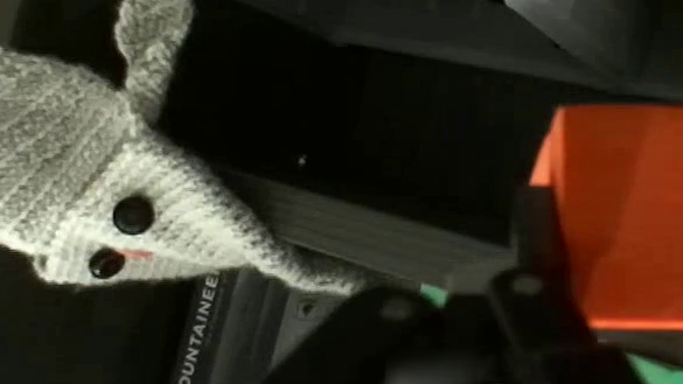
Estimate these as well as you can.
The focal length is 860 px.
Which one is closer up, the red-orange block at 668,224 or the spot at 173,173?
(A) the red-orange block at 668,224 (B) the spot at 173,173
A
Depth reading at the spot at 621,76?
(A) 24 cm (B) 87 cm (C) 37 cm (D) 57 cm
D
What depth does the camera see the spot at 145,294 at?
(A) 97 cm (B) 29 cm (C) 43 cm (D) 65 cm
D
Distance from camera to the spot at 427,42 minus distance to the spot at 92,83: what is it?
(A) 28 cm (B) 54 cm
A
How far do you reckon the spot at 145,294 is from the red-orange block at 668,224?
(A) 98 cm (B) 55 cm (C) 31 cm
B
I'm checking: the spot at 391,259 further than 54 cm from the camera?
(A) Yes (B) No
B
